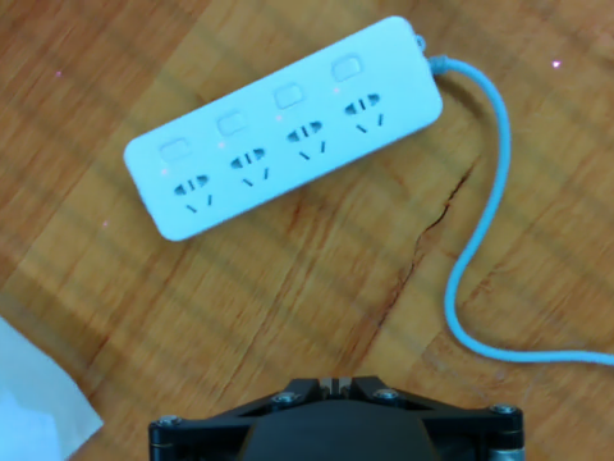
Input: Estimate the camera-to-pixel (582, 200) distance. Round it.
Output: 16 in.
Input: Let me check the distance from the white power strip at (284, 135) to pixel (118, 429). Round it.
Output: 10 in.
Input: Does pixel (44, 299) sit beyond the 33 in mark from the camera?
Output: No.
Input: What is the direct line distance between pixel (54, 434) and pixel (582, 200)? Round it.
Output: 16 in.
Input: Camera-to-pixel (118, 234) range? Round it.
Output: 17 in.
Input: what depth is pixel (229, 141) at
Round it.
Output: 15 in.
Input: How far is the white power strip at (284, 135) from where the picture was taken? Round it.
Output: 15 in.
